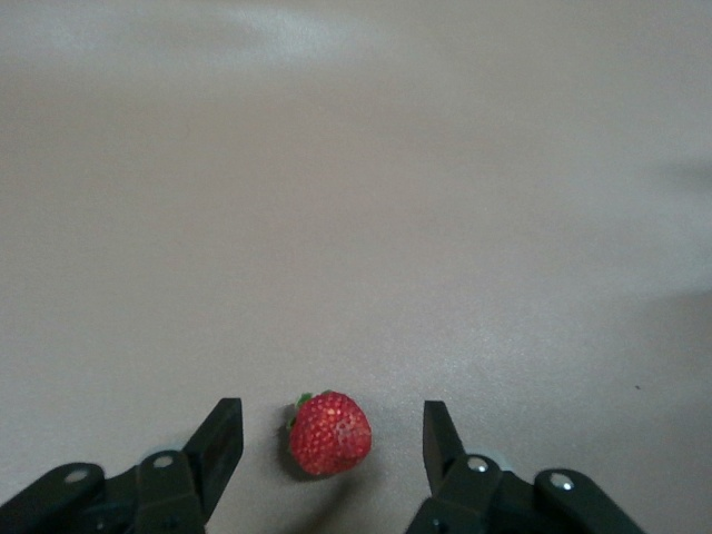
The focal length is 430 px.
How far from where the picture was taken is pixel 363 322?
205 millimetres

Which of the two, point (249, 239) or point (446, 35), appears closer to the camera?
point (249, 239)

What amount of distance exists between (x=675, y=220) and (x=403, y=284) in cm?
20.2

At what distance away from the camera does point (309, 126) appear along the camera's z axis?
0.248 m

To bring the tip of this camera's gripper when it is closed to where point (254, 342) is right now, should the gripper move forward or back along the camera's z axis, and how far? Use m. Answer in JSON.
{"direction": "forward", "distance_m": 0.026}

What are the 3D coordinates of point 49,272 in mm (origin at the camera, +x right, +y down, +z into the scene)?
(-133, 0, 183)

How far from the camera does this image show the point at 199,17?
10.38 inches

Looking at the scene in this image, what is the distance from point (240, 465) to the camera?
16.9 cm

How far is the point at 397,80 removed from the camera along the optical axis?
0.280m

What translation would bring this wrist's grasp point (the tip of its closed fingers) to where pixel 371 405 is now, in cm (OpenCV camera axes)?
(1.5, -0.4, 2.5)

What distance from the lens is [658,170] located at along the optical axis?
0.987 feet

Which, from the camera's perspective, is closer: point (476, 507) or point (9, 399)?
point (476, 507)

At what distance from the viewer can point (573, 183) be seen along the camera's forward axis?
0.908 feet

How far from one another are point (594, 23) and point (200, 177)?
35.8 cm

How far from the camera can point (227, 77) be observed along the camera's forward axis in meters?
0.250

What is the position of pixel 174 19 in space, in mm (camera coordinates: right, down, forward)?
(-112, -153, 259)

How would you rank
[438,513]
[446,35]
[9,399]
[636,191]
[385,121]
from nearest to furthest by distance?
[438,513]
[9,399]
[385,121]
[636,191]
[446,35]

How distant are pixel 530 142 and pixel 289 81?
0.159 metres

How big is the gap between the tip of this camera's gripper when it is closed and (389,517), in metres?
0.044

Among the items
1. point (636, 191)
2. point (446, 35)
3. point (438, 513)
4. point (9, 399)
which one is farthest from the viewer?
point (446, 35)

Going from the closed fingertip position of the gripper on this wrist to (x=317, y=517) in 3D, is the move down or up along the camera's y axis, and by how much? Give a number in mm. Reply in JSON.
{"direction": "down", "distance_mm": 33}

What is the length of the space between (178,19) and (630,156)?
0.312 m

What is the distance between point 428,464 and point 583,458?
0.101 metres

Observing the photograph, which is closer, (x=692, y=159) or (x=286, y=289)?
(x=286, y=289)

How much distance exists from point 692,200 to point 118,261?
0.356m

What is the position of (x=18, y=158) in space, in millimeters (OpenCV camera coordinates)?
(-161, -53, 201)

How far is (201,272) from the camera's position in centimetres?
19.8
